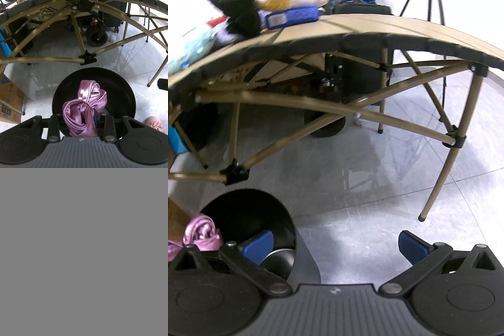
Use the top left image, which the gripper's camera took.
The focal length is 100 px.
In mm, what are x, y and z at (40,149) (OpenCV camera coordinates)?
(-26, 39, 43)

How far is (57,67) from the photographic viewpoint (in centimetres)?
66.5

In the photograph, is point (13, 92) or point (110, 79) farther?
point (13, 92)

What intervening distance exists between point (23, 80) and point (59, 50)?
0.39 metres

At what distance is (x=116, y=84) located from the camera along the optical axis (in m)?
0.29

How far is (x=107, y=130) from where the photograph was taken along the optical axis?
6.8cm

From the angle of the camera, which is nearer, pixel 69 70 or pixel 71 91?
pixel 71 91

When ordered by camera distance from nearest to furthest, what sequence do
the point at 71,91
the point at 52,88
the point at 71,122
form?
the point at 71,122 → the point at 71,91 → the point at 52,88

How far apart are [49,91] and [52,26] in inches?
37.89

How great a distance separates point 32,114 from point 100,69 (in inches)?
18.30

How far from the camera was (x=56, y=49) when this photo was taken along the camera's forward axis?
2.538 ft

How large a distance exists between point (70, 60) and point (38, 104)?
416mm

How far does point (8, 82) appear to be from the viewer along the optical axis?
0.41 meters

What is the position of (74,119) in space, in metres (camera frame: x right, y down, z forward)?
(-0.011, 0.038, 0.100)

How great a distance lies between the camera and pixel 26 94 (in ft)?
1.86

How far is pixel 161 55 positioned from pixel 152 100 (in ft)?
1.82

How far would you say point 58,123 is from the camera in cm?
8.1

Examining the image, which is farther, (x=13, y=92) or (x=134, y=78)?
(x=134, y=78)

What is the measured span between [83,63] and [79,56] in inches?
0.83

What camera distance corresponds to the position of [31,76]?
64.0 cm

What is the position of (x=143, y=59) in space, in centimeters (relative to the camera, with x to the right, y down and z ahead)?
(49.5, -20.5, 67.0)

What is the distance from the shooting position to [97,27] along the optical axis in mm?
623

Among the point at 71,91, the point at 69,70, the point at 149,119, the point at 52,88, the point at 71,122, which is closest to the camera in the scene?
the point at 71,122
